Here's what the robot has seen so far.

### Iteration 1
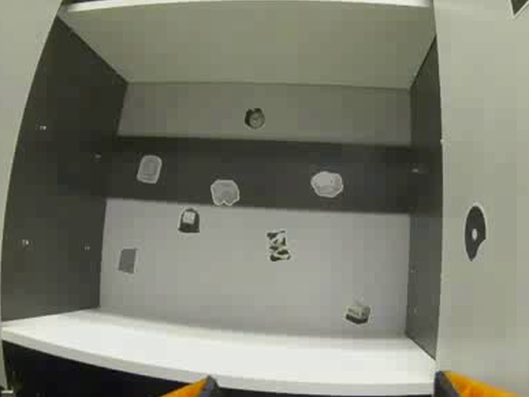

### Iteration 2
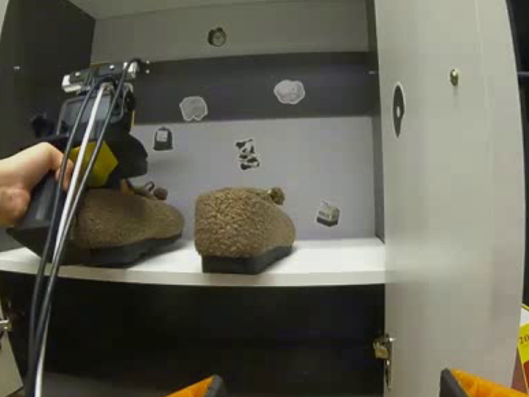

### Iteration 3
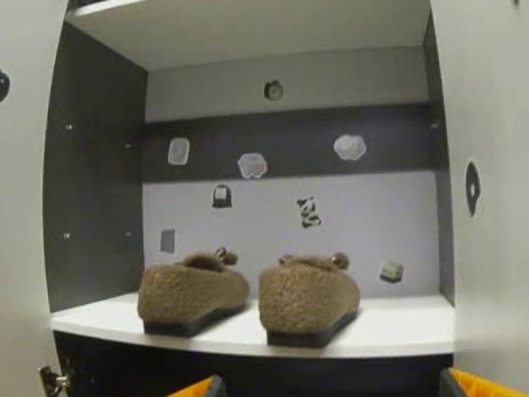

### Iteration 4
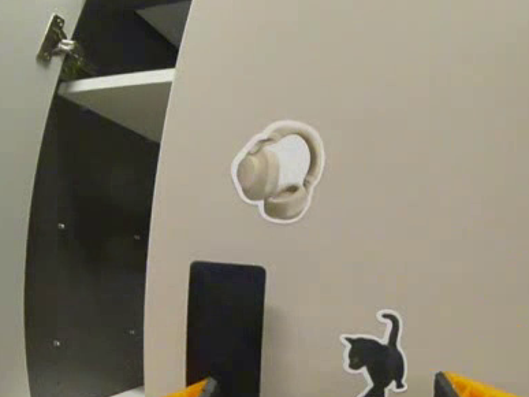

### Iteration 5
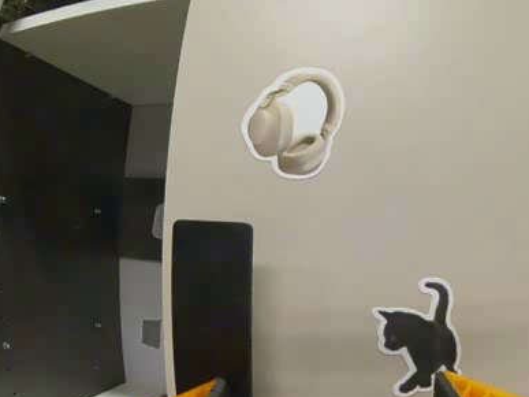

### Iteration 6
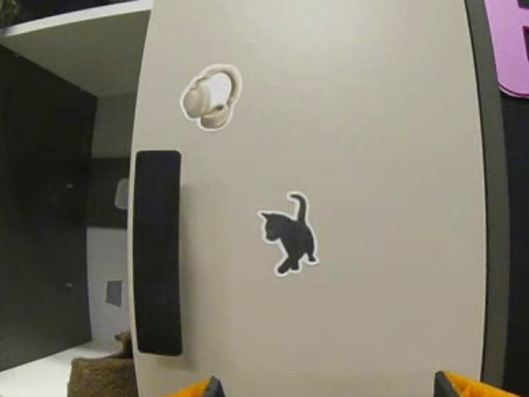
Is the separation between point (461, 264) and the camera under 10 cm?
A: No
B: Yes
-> A
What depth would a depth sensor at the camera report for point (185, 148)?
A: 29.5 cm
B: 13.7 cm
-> A
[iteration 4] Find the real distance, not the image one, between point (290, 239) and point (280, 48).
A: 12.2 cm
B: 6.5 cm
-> A
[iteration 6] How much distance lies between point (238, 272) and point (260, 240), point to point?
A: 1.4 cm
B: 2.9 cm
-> B
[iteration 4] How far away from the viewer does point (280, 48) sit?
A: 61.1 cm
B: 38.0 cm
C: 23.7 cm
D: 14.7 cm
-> C
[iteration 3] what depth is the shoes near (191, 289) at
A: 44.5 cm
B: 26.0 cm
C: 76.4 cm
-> A
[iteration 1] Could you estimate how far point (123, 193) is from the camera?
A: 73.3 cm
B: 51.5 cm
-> A
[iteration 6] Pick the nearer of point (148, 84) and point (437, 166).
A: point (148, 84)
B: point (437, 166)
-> B
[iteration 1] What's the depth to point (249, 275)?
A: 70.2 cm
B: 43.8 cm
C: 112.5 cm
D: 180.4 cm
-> A
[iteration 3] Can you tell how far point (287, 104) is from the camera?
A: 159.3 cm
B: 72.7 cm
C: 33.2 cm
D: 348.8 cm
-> B
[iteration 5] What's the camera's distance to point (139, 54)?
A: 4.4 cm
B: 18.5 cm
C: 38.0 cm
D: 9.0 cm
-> C
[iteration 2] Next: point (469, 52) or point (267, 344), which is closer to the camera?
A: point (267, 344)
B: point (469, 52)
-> B
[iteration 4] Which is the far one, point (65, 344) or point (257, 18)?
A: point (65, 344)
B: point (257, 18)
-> A
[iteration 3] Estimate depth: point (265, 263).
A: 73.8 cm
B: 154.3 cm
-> A
